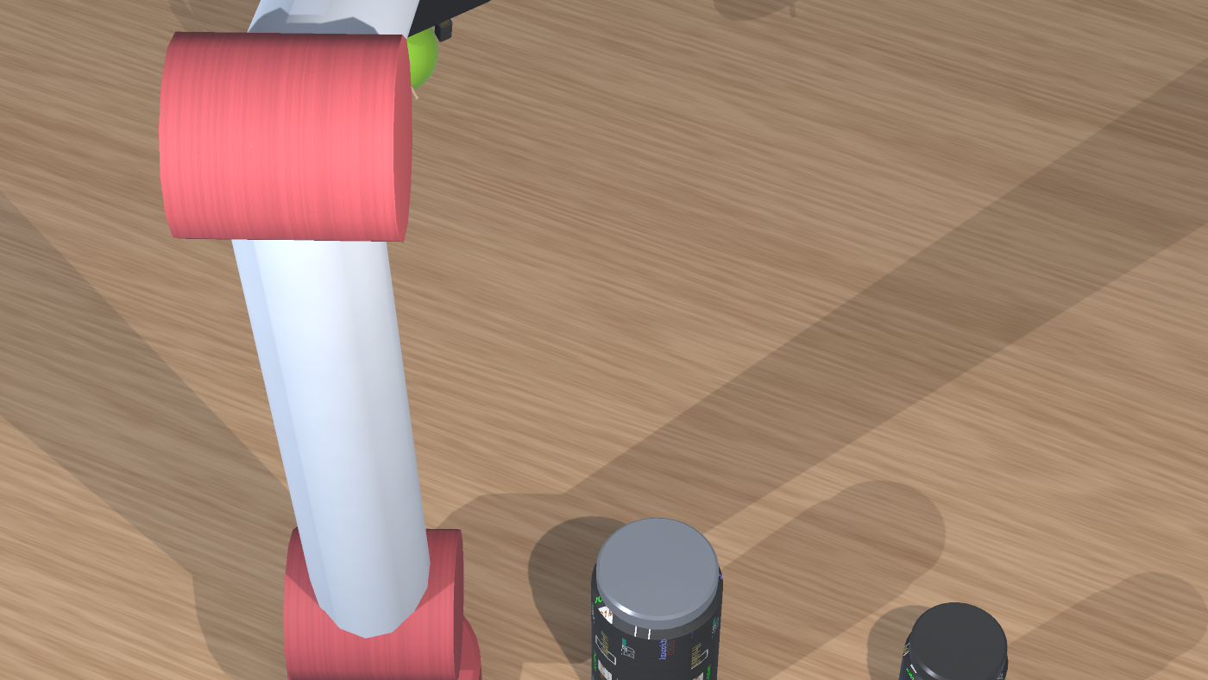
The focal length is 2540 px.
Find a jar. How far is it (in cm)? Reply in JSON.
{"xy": [656, 604], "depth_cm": 162.7}
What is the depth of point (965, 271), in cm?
199.5
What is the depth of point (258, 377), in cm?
193.0
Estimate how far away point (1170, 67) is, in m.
2.133
